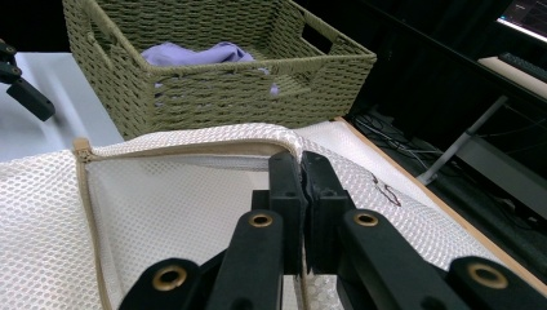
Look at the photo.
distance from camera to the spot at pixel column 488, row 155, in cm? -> 147 centimeters
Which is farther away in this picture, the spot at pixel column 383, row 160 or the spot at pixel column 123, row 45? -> the spot at pixel column 383, row 160
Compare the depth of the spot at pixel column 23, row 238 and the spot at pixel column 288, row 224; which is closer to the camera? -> the spot at pixel column 288, row 224
